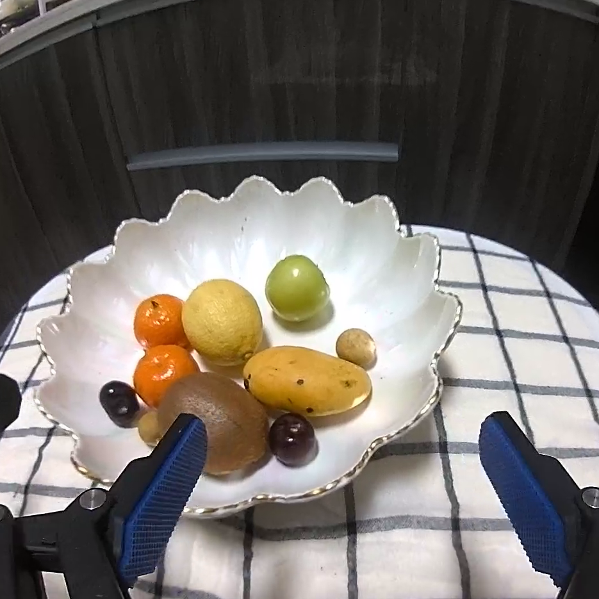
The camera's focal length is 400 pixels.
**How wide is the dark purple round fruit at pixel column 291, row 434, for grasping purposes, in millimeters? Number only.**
31

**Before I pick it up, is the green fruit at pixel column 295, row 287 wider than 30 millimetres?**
yep

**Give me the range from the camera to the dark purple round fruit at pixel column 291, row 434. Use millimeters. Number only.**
211

